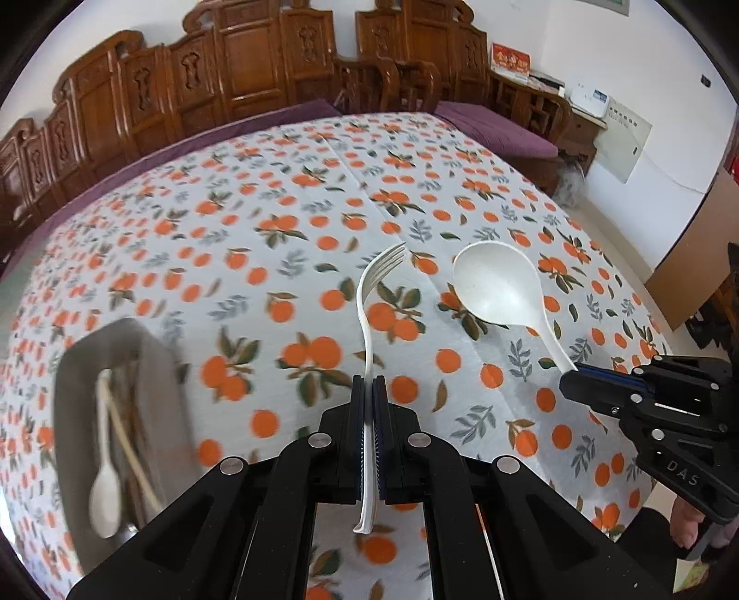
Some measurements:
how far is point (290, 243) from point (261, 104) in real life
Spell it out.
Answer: Forty-one inches.
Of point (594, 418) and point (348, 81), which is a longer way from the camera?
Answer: Point (348, 81).
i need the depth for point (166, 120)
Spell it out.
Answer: Twenty-eight inches.
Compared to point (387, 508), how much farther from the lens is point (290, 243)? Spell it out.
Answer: Five inches.
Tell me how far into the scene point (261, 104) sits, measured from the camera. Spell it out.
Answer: Thirty-four inches.
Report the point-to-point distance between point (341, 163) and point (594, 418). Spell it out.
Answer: Eighteen inches.
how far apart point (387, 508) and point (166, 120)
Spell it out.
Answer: Fifty-three inches.
